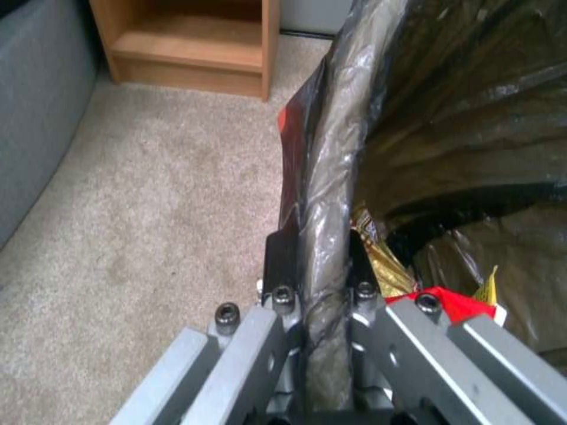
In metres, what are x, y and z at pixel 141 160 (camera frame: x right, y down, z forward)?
(-0.285, -0.086, 0.588)

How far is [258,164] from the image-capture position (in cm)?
60.7

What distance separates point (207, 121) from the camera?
66.8cm

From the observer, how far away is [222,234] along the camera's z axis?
51.0cm

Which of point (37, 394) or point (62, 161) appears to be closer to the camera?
point (37, 394)

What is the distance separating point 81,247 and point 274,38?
0.586m

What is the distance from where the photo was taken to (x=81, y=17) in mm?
640

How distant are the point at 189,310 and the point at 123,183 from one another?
10.10 inches

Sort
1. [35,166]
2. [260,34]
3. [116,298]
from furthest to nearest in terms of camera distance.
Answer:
[260,34], [35,166], [116,298]

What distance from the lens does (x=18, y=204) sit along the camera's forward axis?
479 mm

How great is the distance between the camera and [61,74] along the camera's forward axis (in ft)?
1.860

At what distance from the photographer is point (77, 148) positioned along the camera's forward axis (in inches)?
23.27

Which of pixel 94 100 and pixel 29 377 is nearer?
pixel 29 377

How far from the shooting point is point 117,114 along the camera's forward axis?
655 mm

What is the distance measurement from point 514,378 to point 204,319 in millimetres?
409

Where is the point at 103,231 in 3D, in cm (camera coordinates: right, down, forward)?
(-30.6, 1.9, 49.7)

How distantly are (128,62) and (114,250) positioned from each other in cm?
40.4

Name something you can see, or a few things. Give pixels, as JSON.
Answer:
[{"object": "gold wrapper", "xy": [378, 260]}]
